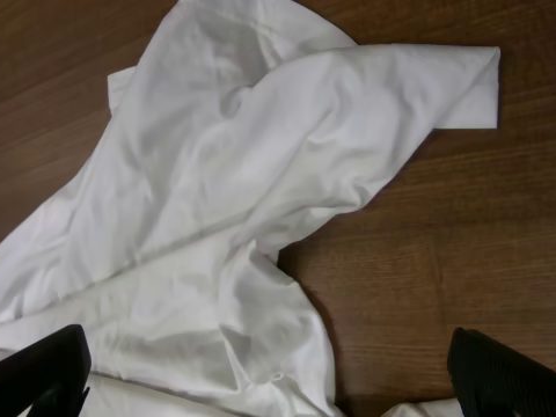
### Could you check if the shirt at (199,209) is closer to the camera than 160 millimetres?
(A) No
(B) Yes
A

### How far away from the viewer does the surface at (85,314) sit?
(A) 341 millimetres
(B) 1579 millimetres
(C) 734 millimetres
A

### Is the surface at (544,285) set back farther from the camera than the surface at (400,326)?
(A) Yes
(B) No
B

